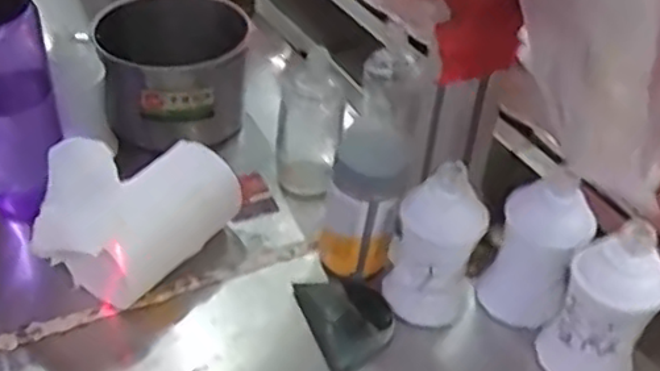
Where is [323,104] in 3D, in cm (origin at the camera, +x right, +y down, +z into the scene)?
(-0.7, -6.4, 62.9)

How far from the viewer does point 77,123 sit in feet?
2.17

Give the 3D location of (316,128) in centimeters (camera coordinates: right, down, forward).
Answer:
(-1.2, -4.6, 64.4)

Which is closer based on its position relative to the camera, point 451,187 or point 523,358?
point 451,187

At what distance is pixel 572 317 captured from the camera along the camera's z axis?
1.682ft

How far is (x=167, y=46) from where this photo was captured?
72.3 cm

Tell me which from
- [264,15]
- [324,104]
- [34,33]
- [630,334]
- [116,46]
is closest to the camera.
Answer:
[630,334]

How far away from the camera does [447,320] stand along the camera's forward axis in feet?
1.86

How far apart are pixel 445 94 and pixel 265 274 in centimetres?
18.7

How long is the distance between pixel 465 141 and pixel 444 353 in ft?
0.52

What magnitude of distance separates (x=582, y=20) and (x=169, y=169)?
0.994 feet

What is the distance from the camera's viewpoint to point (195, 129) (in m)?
0.69

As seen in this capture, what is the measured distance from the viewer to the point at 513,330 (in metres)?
0.57

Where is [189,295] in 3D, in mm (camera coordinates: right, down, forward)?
(-107, 83, 576)

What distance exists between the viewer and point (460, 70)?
1.769 ft

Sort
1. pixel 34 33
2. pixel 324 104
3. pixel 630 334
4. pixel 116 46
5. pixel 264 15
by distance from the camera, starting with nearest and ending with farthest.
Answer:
1. pixel 630 334
2. pixel 34 33
3. pixel 324 104
4. pixel 116 46
5. pixel 264 15

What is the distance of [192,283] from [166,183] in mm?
79

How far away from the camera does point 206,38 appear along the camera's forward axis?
0.74m

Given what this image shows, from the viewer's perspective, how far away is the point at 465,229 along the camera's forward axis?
0.53m

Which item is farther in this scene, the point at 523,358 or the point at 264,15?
the point at 264,15

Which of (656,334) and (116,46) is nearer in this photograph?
(656,334)

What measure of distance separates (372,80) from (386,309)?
20.8 centimetres

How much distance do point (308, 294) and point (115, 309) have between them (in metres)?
0.14
